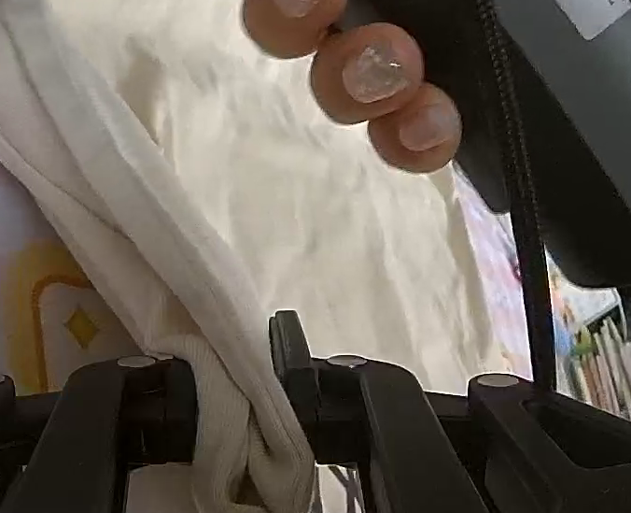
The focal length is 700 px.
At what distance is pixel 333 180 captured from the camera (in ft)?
1.46

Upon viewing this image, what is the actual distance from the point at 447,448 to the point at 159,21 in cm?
30.6

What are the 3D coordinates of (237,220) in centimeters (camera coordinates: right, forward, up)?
(-3.7, 32.8, 1.7)

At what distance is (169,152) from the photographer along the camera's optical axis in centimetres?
29.9

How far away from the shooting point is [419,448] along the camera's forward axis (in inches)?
3.27

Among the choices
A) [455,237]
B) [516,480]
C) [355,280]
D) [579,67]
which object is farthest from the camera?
[455,237]

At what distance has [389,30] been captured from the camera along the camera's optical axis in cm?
12.5

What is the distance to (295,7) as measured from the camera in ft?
0.42

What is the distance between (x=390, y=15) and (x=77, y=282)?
0.15 metres

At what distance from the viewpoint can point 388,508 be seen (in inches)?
2.78

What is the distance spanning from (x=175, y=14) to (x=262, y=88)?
0.08m

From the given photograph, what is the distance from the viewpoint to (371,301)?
1.357 ft

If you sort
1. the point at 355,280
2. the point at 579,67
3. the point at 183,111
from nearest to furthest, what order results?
the point at 579,67
the point at 183,111
the point at 355,280

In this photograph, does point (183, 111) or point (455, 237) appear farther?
point (455, 237)

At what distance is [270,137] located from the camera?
395mm

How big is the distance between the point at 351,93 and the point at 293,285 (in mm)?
219

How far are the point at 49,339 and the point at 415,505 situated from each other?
162 mm

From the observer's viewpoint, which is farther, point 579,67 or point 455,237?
point 455,237

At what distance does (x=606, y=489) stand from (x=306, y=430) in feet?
0.17

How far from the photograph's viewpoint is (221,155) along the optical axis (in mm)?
340

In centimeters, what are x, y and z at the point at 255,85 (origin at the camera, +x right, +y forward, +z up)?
(-3.5, 40.1, 10.0)

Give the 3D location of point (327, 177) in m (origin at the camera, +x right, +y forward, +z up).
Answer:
(0.007, 0.439, 0.050)
